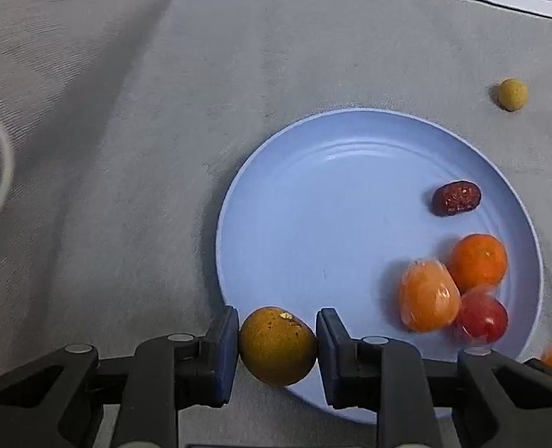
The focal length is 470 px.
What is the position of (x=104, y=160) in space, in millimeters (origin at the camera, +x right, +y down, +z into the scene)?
(-113, -41, 292)

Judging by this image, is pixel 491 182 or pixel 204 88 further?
pixel 204 88

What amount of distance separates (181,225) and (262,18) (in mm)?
210

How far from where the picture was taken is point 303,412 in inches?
9.12

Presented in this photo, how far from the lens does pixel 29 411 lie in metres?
0.066

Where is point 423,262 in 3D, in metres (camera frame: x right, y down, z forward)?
(0.082, 0.022, 0.252)

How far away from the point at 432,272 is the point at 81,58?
0.229 metres

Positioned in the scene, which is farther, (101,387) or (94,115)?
(94,115)

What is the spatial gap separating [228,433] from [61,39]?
22.7 centimetres

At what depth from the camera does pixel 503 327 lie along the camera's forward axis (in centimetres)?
24.6

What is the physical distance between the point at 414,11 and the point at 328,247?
0.266 metres

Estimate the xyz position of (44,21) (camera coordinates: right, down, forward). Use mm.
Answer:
(-124, -107, 211)

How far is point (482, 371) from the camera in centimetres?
8.6

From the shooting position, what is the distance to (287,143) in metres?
0.291

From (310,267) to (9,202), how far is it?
6.61 inches

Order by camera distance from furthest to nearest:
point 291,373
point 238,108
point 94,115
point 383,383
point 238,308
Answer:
point 238,108 → point 94,115 → point 238,308 → point 291,373 → point 383,383

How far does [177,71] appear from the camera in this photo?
0.340 metres

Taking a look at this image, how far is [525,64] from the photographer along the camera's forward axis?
0.378 metres

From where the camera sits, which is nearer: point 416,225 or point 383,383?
point 383,383

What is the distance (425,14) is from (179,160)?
0.276m

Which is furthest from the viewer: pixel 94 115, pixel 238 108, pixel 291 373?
pixel 238 108

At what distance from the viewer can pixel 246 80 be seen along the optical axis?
343mm

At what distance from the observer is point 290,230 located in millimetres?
281
